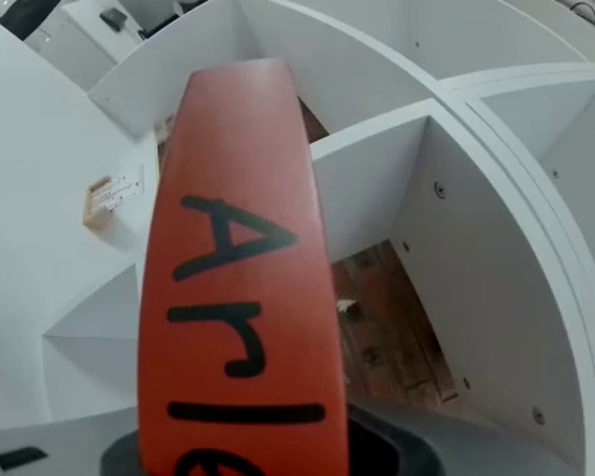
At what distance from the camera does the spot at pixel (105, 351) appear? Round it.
25 centimetres
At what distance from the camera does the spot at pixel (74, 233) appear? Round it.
31 centimetres
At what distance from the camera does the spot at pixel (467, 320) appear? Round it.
18 centimetres
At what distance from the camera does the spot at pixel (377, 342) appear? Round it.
36 centimetres
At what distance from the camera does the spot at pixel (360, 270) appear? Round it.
41 centimetres
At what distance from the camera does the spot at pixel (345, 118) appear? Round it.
35 centimetres
